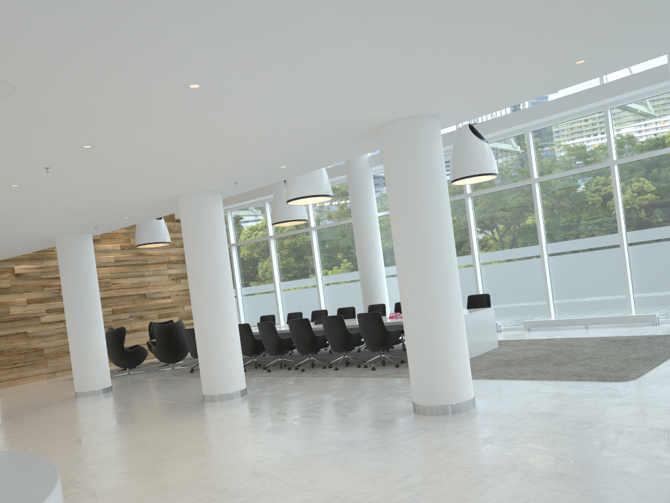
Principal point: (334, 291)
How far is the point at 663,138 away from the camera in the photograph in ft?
35.1

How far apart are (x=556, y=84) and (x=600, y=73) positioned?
381mm

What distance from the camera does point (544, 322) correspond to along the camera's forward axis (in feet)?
39.9

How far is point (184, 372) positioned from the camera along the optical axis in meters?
12.8

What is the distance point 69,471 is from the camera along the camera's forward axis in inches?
224

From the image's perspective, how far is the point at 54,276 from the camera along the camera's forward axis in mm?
15682

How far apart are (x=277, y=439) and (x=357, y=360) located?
5.26 m

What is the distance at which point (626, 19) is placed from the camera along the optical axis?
13.7ft

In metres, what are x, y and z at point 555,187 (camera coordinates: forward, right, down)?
(12.15, 4.61, -2.18)

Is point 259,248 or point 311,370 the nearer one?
point 311,370

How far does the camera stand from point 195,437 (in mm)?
6444

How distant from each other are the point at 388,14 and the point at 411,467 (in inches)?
127

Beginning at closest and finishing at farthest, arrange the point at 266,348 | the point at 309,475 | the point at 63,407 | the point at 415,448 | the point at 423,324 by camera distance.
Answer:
1. the point at 309,475
2. the point at 415,448
3. the point at 423,324
4. the point at 63,407
5. the point at 266,348

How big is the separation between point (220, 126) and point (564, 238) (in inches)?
349

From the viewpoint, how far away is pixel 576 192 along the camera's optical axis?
11.9 meters

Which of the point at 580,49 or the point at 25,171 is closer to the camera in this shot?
the point at 580,49

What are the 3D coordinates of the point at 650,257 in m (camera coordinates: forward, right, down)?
(11.05, 6.01, -0.65)

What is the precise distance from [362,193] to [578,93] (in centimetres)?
530

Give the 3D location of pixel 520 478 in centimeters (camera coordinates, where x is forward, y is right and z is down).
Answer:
(397, 127, 128)

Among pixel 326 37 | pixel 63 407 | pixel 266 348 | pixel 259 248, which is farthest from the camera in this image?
pixel 259 248

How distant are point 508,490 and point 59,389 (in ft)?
37.6

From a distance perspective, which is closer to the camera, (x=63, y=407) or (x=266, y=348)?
(x=63, y=407)

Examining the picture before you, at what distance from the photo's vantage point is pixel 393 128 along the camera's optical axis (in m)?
6.05
